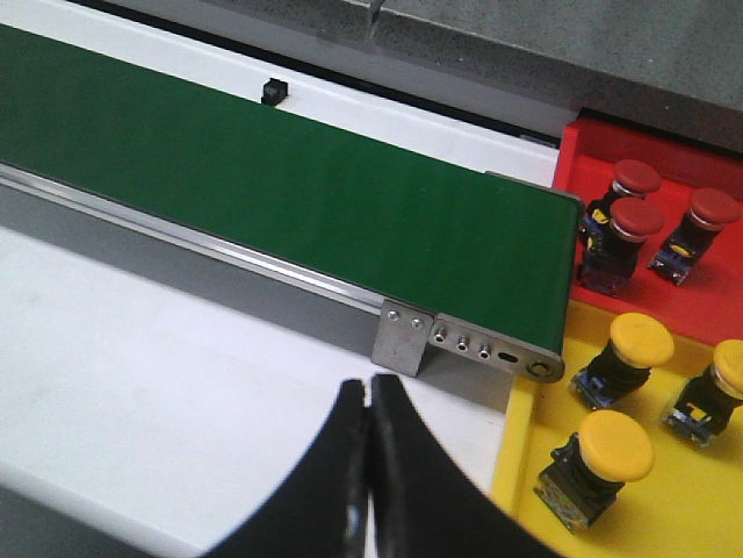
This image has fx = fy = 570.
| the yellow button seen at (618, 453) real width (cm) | 3.5 |
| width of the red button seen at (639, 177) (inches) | 1.3 |
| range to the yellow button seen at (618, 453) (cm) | 28.8 |
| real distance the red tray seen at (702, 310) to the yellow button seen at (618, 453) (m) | 0.233 |
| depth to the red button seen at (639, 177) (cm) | 44.6 |
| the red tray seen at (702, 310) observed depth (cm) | 46.3 |
